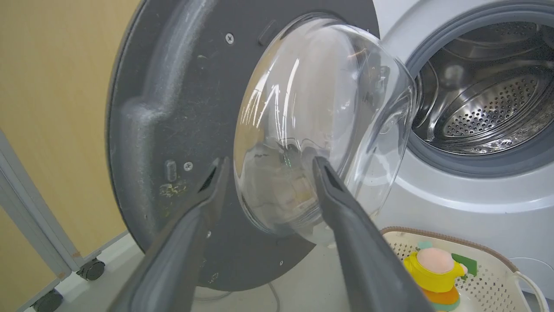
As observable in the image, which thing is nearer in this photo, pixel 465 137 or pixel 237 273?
pixel 237 273

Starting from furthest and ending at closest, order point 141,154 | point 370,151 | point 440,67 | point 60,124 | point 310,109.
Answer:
point 440,67, point 60,124, point 370,151, point 310,109, point 141,154

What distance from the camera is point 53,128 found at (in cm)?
50.5

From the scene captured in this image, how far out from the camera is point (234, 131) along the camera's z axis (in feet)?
0.649

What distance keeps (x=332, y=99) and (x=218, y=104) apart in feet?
0.395

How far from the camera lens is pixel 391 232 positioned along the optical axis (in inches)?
21.78

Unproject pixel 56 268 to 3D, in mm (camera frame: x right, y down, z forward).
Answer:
(-616, 332, 553)

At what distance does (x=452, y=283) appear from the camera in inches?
18.51

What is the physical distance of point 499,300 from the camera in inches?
17.07

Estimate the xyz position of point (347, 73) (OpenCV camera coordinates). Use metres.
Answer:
(0.079, -0.085, 0.232)

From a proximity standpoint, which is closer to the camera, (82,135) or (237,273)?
(237,273)

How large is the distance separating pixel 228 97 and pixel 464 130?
2.986 ft

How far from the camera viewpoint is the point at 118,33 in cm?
57.2

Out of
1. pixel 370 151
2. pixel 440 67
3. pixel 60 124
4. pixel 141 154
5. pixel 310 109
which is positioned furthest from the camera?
pixel 440 67

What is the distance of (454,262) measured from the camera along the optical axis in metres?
0.479

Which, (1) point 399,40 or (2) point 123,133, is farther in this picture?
(1) point 399,40

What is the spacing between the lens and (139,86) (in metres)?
0.154

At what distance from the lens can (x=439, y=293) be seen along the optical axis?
474mm

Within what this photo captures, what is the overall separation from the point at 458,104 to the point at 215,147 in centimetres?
88.4

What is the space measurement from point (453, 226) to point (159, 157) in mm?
660

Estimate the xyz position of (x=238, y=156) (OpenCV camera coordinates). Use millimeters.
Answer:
(-37, 6, 208)

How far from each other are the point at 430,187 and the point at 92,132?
91.2 cm

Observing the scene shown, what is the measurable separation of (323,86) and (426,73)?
718 millimetres
